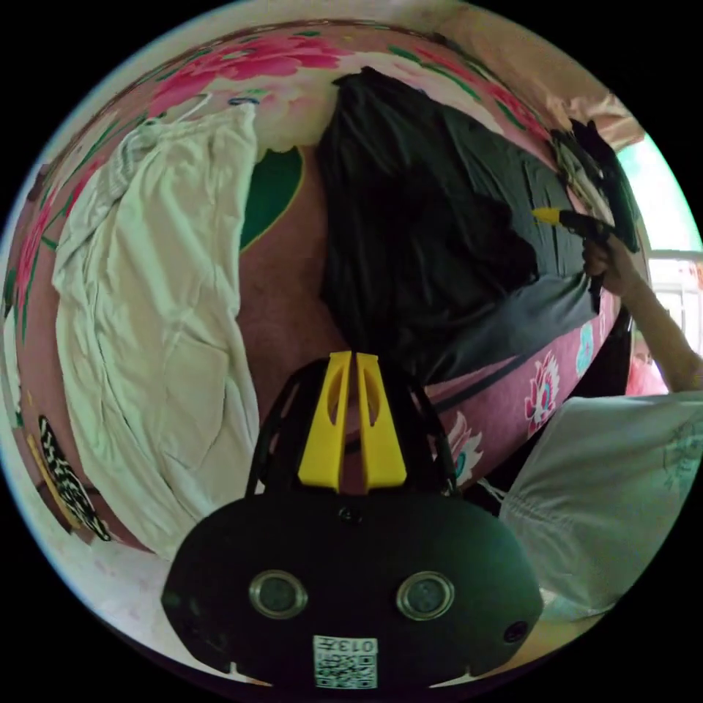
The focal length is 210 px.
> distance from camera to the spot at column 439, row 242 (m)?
Roughly 0.192 m
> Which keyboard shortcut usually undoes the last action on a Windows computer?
Ctrl+Z
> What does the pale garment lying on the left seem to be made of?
Soft fabric
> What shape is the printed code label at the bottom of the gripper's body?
The printed code is roughly square.
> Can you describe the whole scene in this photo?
A pale garment and a black garment are laid out on a flower-patterned bedspread, seen through a round fisheye view. A black gripper with yellow jaws is in the foreground. On the right, someone's arm reaches in, with the hand holding a dark tool with a yellow tip.
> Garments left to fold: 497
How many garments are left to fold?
497 garments
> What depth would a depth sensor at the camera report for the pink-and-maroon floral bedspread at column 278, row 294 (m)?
Roughly 0.170 m
